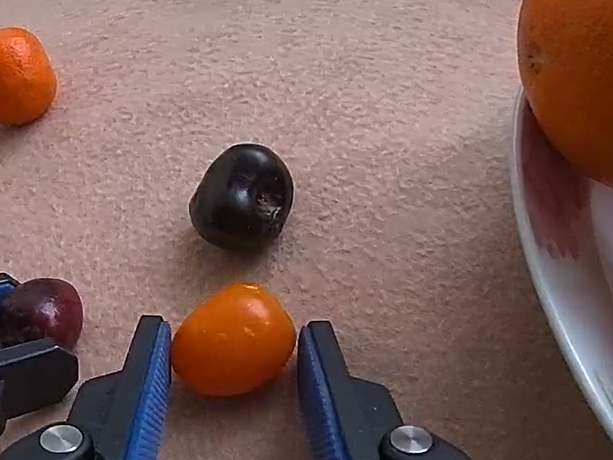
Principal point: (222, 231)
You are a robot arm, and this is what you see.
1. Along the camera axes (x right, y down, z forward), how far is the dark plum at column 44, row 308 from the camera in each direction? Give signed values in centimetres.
(-4.6, 2.7, 12.9)
